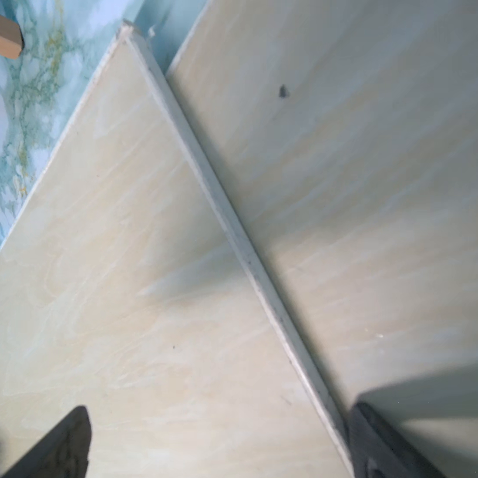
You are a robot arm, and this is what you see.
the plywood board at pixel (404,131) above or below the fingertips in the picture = above
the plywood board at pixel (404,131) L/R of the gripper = right
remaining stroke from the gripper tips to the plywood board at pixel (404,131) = 0.9 cm
